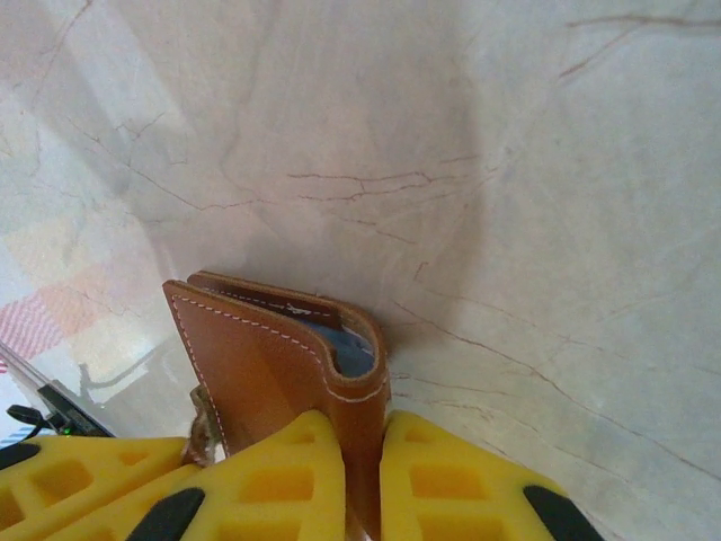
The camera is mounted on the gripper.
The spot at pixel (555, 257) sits 6.2 cm from the camera.
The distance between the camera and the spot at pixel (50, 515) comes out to 9.4 cm.
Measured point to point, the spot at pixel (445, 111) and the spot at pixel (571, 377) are 4.5 cm apart.
